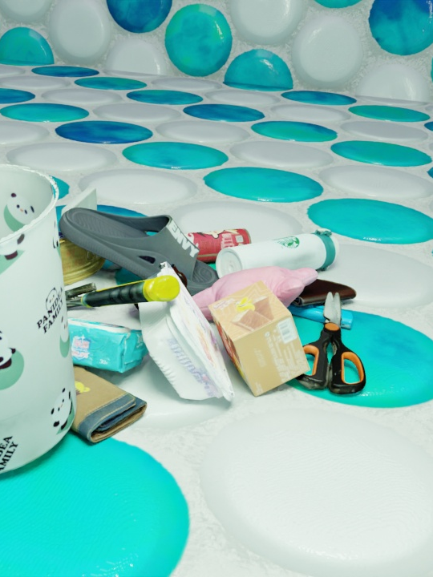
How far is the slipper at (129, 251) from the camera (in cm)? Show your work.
Edge pixels: (59, 223), (216, 273)
Physical size across the view ≈ 25.3 cm
Size in pixels = √((216 − 59)² + (273 − 223)²) = 165 px
Focal length ≈ 740 px
Distance = focal length × physical size / size in pixels = 740 × 25.3 / 165 = 113.5 cm
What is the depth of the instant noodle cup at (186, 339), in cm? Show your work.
Edge pixels: (156, 275), (233, 392)
Physical size across the view ≈ 17.1 cm
Size in pixels = √((233 − 156)² + (392 − 275)²) = 140 px
Distance = focal length × physical size / size in pixels = 740 × 17.1 / 140 = 90.4 cm
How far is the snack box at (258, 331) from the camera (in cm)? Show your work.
Edge pixels: (238, 291), (283, 384)
Physical size across the view ≈ 12.7 cm
Size in pixels = √((283 − 238)² + (384 − 291)²) = 103 px
Distance = focal length × physical size / size in pixels = 740 × 12.7 / 103 = 91.2 cm
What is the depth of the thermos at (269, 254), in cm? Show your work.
Edge pixels: (217, 255), (335, 248)
Physical size across the view ≈ 19.3 cm
Size in pixels = √((335 − 217)² + (255 − 248)²) = 118 px
Distance = focal length × physical size / size in pixels = 740 × 19.3 / 118 = 121.0 cm
